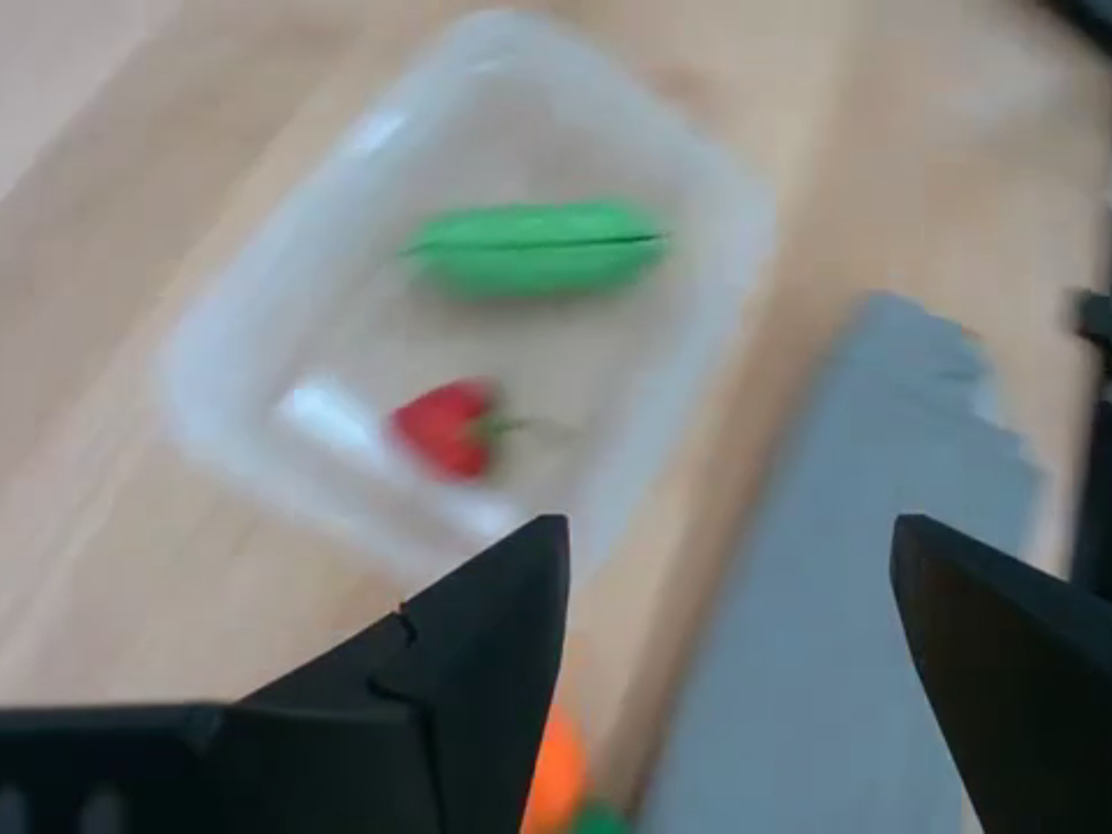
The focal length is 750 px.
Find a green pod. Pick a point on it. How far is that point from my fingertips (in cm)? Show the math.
Where the fingertips would meet: at (740, 555), depth ≈ 11.0 cm
Green pod: at (575, 246), depth ≈ 25.9 cm
Forward = object depth − fingertip depth = 25.9 − 11.0 = 14.9 cm
Right of the fingertips ≈ -4.3 cm
Down from the fingertips ≈ -8.0 cm
Total distance = √(forward² + right² + down²) = √(14.9² + (-4.3)² + (-8.0)²) = 17.4 cm
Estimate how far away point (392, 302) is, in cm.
25.5
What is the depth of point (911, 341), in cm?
31.1
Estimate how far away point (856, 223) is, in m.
0.349
